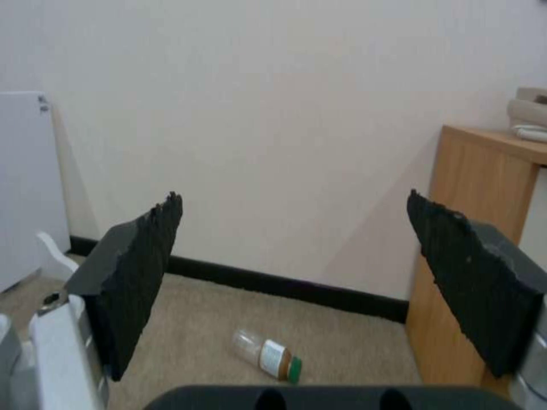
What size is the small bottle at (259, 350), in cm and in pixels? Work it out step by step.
True span ≈ 18.2 cm
Opposite edges: (233, 335), (300, 374)
Span in pixels = √((300 − 233)² + (374 − 335)²) = 78 px
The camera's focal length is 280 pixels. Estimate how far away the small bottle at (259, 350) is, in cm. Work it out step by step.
Distance from the camera = focal length × true span / span in pixels = 280 × 18.2 / 78 = 65.3 cm
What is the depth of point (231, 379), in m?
0.615
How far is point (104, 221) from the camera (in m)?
0.908
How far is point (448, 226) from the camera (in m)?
0.100
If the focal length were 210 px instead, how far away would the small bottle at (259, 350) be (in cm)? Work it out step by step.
Distance from the camera = focal length × true span / span in pixels = 210 × 18.2 / 78 = 49.0 cm
